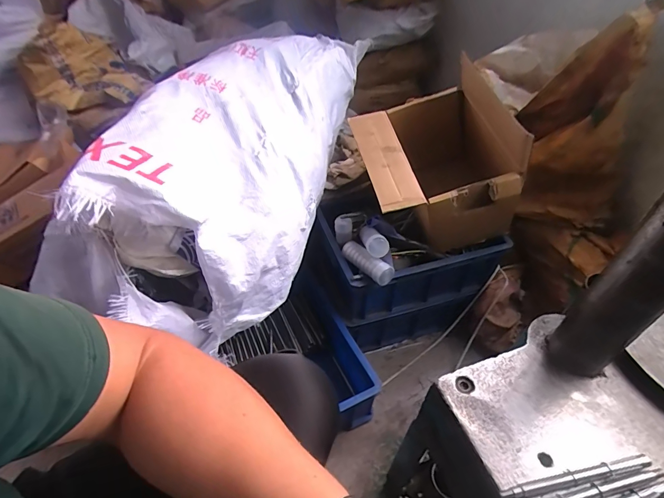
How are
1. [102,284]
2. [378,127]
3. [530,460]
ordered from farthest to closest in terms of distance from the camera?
1. [378,127]
2. [102,284]
3. [530,460]

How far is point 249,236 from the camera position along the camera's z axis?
66.8cm

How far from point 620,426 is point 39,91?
157.7 cm

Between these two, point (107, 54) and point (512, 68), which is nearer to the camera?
point (512, 68)

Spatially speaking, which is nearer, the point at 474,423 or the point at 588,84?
the point at 474,423

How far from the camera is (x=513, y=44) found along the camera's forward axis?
938 millimetres

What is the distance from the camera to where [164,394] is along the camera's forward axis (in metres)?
0.292

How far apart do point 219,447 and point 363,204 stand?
742 mm

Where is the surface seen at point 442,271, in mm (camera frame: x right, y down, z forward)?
(249, 52, 834)

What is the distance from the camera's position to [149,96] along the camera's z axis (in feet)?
2.273

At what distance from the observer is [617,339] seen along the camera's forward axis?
0.411 metres

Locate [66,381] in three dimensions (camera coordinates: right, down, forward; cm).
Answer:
(-17.4, 8.7, 24.4)

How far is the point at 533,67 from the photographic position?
0.947 metres

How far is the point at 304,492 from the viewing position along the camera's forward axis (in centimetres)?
23.4

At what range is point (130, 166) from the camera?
0.565 m

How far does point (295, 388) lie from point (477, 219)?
580mm

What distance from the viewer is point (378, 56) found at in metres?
1.387

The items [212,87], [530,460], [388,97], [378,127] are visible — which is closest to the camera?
[530,460]

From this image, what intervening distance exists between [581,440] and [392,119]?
0.758 meters

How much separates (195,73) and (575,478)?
88.2cm

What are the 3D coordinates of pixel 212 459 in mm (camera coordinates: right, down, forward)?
(-85, 149, 263)

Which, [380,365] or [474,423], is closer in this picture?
[474,423]

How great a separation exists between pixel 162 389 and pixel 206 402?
0.123 feet
